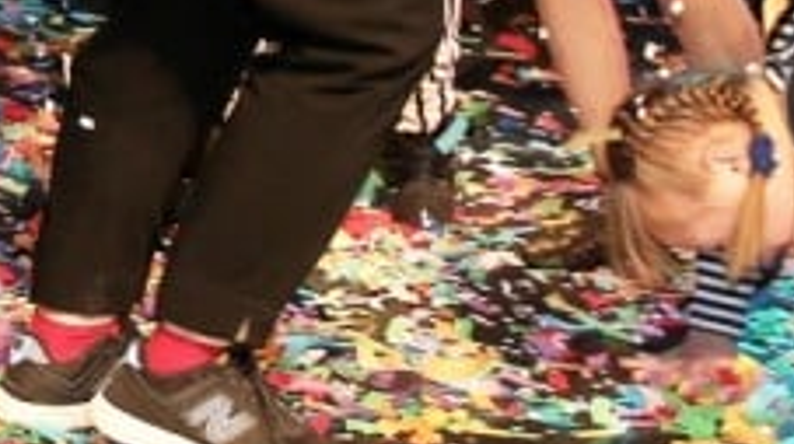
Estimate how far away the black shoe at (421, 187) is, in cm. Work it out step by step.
Opposite edges: (416, 133), (416, 229)
Physical size parallel to the image plane ≈ 13.1 cm
Size in pixels = 229 − 133 = 96 px
Focal length ≈ 3390 px
Depth = focal length × physical size ÷ size in pixels = 3390 × 13.1 ÷ 96 = 462.6 cm
